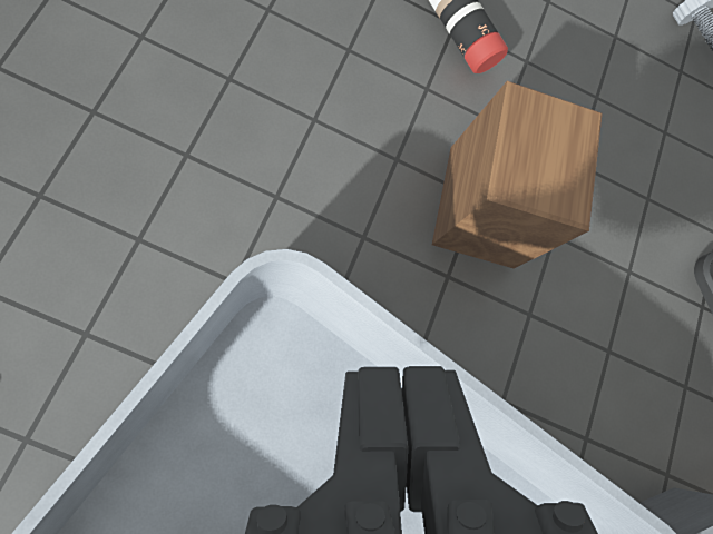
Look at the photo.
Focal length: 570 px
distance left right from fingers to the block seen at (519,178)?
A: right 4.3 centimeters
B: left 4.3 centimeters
A
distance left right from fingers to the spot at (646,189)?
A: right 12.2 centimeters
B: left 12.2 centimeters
A
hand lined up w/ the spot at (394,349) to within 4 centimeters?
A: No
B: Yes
B
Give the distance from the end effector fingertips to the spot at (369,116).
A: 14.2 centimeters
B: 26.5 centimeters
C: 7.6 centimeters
A
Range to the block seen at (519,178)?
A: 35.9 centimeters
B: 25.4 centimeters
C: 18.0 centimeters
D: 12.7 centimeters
C
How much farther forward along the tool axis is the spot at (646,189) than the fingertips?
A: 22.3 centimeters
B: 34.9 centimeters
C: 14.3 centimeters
C
